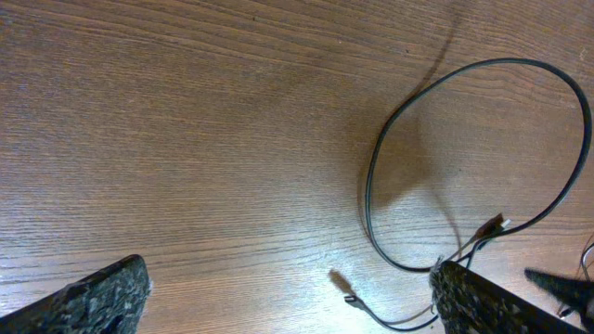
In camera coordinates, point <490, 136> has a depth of 12.0 in.
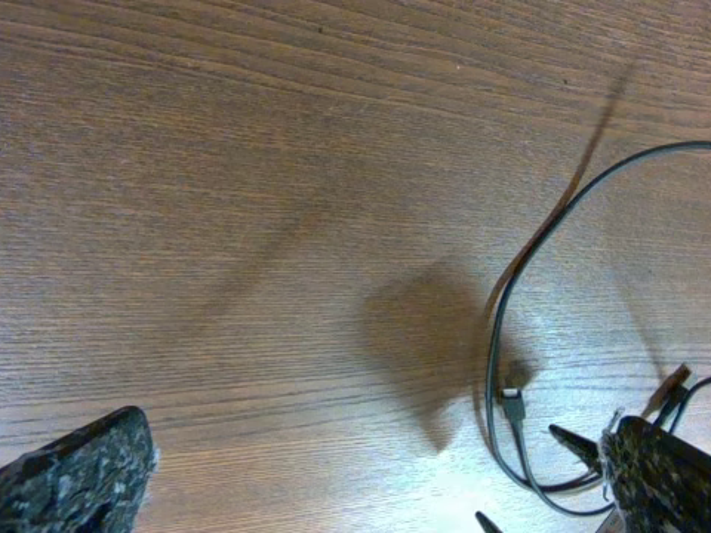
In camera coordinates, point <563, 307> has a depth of 11.1 in.
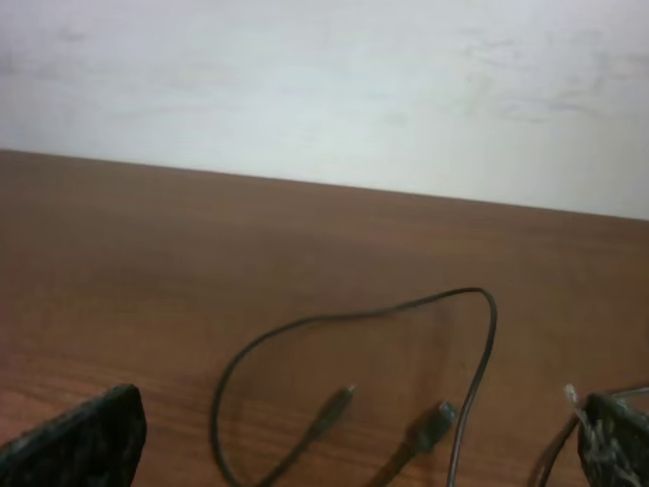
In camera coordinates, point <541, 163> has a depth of 22.0 in.
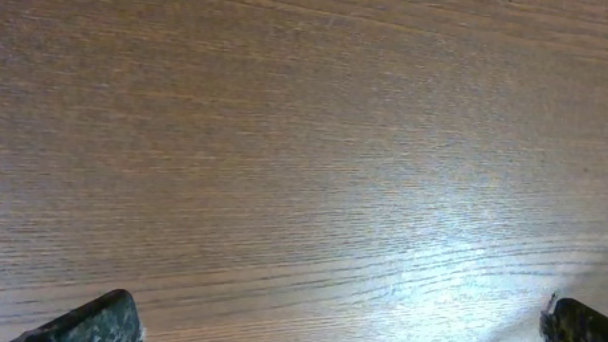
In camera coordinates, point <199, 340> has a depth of 10.1 in.
